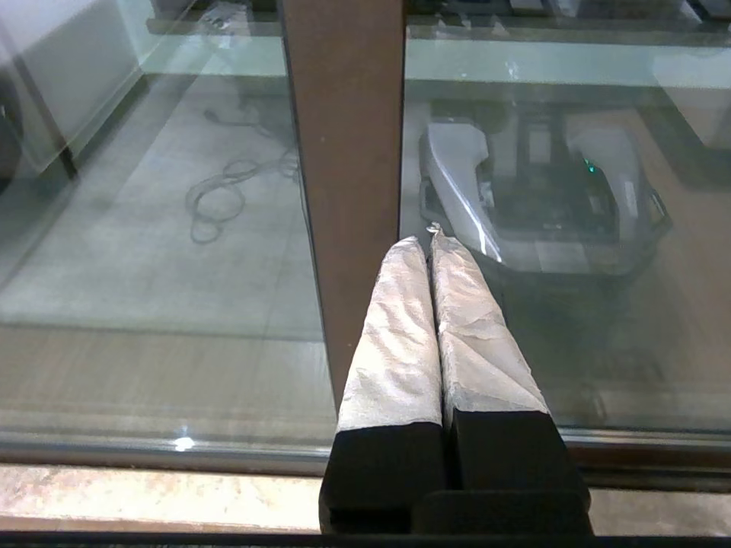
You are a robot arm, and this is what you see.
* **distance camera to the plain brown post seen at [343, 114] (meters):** 0.355
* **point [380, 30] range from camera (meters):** 0.311
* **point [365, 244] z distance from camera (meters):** 0.451
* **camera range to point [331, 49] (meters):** 0.320
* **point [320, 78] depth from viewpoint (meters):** 0.335
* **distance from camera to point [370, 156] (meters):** 0.382
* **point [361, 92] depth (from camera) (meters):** 0.342
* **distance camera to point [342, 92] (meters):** 0.342
